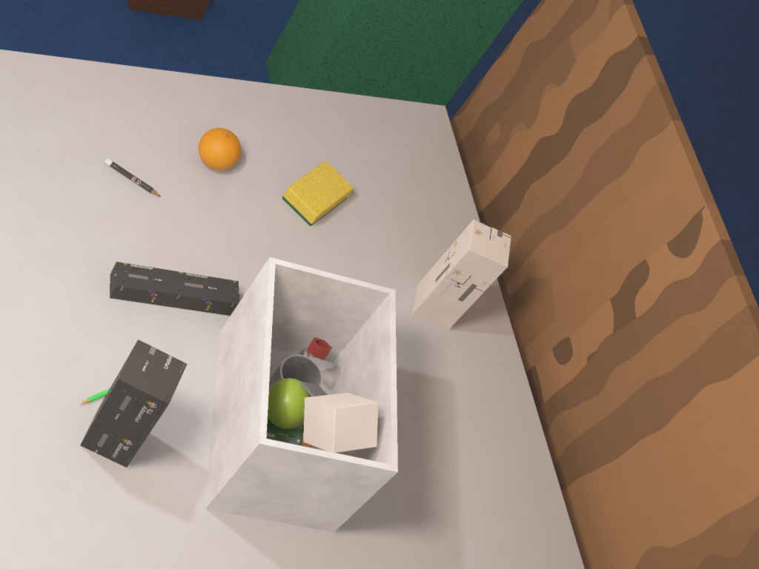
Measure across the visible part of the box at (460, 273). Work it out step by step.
True size ~ 9.3 cm
Opposite edges: (441, 257), (482, 292)
Size in pixels = sqrt((482 - 441)**2 + (292 - 257)**2) = 54 px
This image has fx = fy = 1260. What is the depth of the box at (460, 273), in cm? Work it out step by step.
Distance = focal length * true size / size in pixels = 1260 * 9.3 / 54 = 217.0 cm
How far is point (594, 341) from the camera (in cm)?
211.9
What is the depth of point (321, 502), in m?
1.794
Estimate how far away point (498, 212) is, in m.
2.394
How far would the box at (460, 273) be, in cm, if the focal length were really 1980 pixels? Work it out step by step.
Distance = focal length * true size / size in pixels = 1980 * 9.3 / 54 = 341.0 cm
